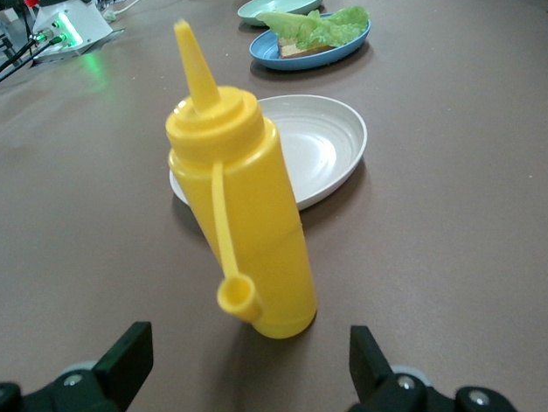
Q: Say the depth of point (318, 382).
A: 19.4 centimetres, roughly.
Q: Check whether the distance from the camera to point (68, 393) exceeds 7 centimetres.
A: Yes.
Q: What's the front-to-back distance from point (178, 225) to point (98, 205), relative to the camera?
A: It's 5.5 centimetres farther away.
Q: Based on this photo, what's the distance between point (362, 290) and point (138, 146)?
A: Just about 35.8 centimetres.
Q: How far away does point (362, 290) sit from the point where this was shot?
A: Maybe 23.0 centimetres.
